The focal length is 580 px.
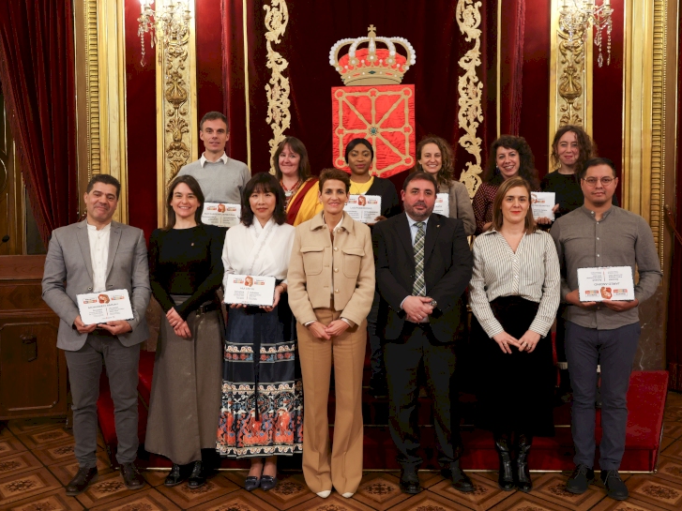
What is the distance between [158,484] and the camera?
326 centimetres

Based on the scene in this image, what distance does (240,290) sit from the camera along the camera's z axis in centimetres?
295

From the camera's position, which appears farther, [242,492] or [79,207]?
[79,207]

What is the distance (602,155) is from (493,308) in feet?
8.52

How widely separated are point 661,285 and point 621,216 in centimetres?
221

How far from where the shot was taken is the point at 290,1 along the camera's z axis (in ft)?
16.4

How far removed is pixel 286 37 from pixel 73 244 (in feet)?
9.03

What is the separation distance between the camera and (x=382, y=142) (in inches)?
197

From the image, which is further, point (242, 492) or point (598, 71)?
point (598, 71)

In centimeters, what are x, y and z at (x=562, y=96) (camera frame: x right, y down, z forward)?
(186, -134, 487)

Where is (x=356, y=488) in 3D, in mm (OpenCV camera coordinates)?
(79, 1219, 3060)

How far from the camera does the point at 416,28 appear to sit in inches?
193

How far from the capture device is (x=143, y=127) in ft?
16.7

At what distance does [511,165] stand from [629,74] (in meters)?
2.11

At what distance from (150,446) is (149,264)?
100cm

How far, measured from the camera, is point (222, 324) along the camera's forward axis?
3.24 m

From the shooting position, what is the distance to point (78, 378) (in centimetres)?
312

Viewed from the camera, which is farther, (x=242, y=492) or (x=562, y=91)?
(x=562, y=91)

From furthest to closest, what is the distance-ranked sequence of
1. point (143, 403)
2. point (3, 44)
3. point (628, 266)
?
point (3, 44) → point (143, 403) → point (628, 266)

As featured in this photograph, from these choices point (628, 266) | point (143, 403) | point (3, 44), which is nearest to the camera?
point (628, 266)

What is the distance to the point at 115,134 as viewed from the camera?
5.07 meters

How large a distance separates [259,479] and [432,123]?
320cm

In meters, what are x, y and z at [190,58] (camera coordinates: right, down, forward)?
(-1.29, -1.70, 5.06)
